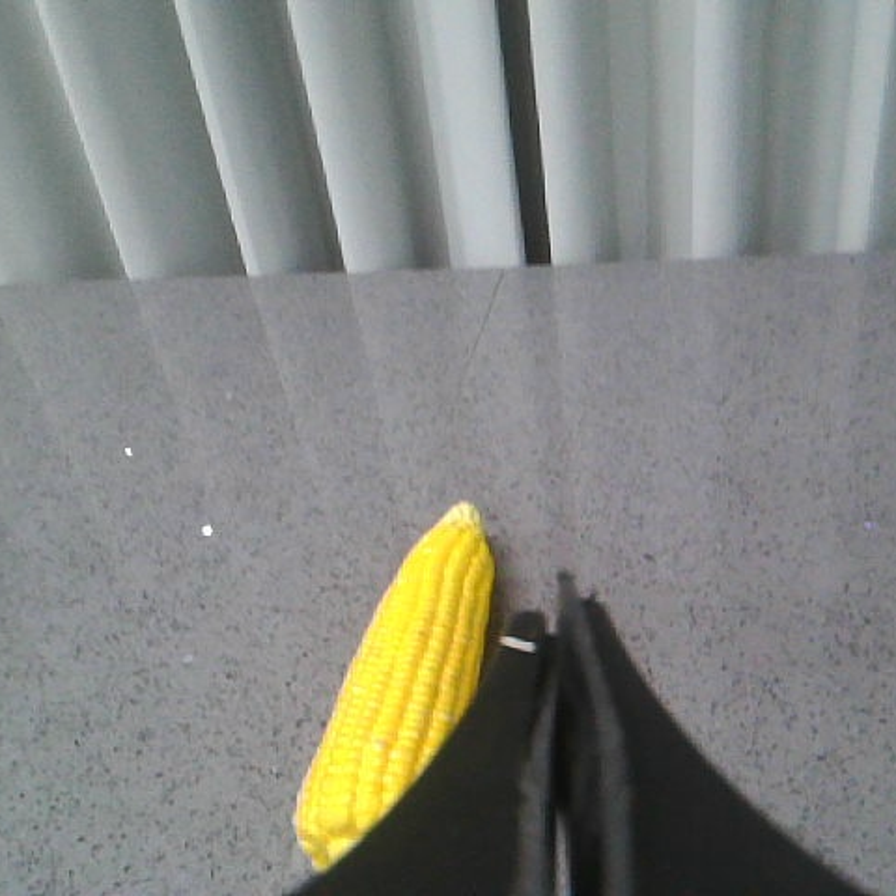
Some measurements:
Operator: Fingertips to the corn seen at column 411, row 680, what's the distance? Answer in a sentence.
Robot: From the end effector fingertips to the corn seen at column 411, row 680 it is 8.7 inches.
